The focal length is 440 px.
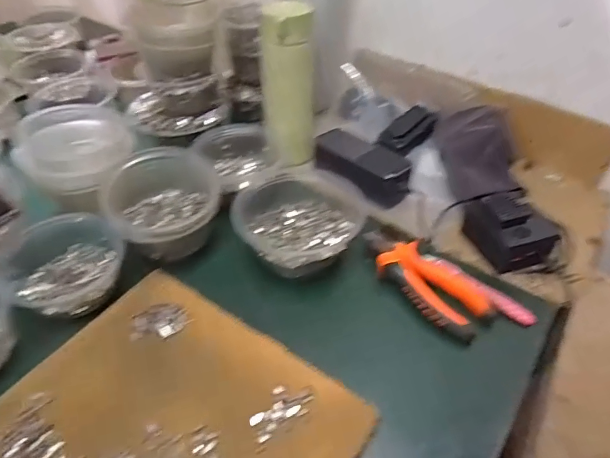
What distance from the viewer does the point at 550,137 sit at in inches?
23.47

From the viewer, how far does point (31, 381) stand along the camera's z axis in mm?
371

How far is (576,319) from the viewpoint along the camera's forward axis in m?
0.456

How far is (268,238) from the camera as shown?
0.501 m

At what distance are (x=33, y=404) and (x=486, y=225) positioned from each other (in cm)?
45.6

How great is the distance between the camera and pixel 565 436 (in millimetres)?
375

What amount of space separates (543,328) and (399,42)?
484 millimetres

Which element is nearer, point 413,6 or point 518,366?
point 518,366

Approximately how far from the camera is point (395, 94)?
696 millimetres

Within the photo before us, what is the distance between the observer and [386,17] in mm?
700

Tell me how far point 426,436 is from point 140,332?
0.268 meters

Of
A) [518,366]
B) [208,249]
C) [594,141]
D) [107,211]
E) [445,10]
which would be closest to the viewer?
[518,366]

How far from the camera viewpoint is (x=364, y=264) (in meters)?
0.491

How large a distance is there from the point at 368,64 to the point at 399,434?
21.49 inches

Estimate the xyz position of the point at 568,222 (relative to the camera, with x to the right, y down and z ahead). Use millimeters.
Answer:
(341, -9, 574)

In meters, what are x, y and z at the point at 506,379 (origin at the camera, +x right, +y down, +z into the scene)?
(0.177, 0.132, 0.388)

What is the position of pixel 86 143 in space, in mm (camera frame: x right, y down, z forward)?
(-262, -103, 531)

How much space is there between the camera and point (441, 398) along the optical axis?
38.8cm

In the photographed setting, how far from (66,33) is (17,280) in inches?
21.10

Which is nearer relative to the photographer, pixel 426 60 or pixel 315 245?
pixel 315 245

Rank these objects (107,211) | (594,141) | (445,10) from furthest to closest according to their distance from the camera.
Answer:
(445,10) → (594,141) → (107,211)

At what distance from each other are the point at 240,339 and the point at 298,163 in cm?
25.6
